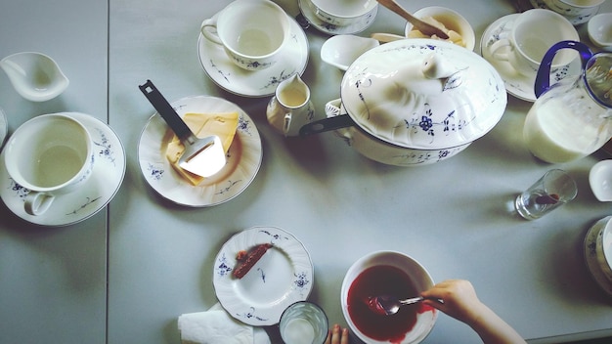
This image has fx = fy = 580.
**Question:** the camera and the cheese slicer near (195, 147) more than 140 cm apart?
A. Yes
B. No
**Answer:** B

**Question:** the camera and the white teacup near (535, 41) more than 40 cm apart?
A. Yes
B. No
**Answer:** A

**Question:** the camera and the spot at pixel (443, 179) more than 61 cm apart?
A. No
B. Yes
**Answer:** B

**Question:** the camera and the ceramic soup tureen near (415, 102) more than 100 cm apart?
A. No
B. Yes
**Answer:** A

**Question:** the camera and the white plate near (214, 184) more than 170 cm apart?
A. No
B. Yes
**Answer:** A

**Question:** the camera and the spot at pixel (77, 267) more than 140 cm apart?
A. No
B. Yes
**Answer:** A

